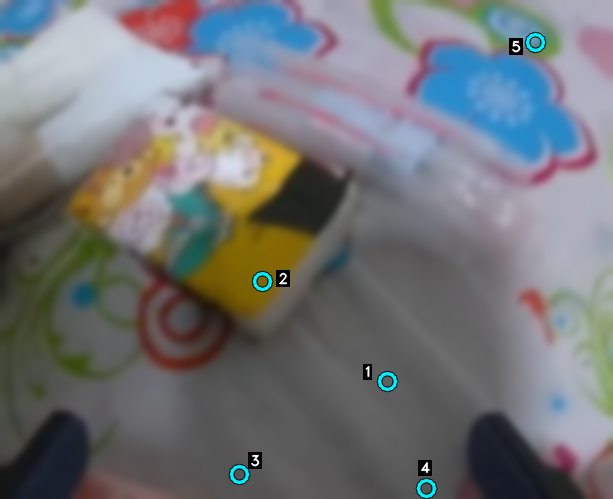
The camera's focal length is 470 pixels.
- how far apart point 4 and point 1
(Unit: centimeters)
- 3.0 cm
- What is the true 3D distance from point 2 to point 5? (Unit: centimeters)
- 18.9 cm
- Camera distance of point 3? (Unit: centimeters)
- 10.8 cm
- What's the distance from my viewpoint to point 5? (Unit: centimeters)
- 19.7 cm
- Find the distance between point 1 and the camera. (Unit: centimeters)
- 11.9 cm
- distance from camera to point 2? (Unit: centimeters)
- 11.1 cm
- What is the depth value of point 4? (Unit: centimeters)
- 10.5 cm
